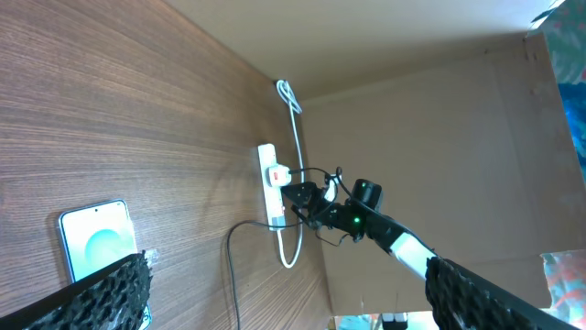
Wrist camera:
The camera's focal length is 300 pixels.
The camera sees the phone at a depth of 11.6in.
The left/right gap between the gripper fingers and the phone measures 7.7in to the left.
